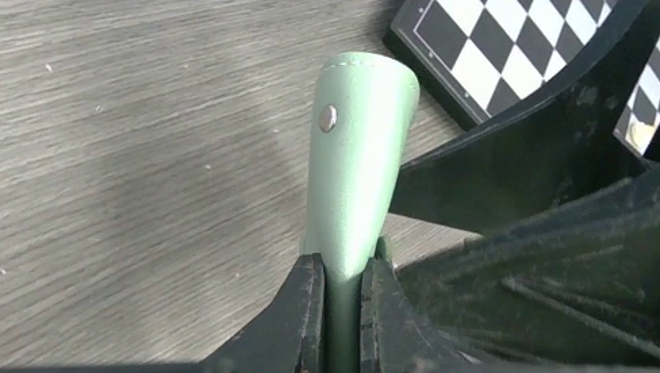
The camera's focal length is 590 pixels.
The range from the camera to the spot at pixel column 31, row 226 is 9.1 inches.
The z-distance from the camera to the spot at pixel column 578, row 185 is 8.4 inches.
Looking at the spot at pixel column 192, row 80 and the spot at pixel column 242, row 365, the camera sits closer to the spot at pixel column 242, row 365.
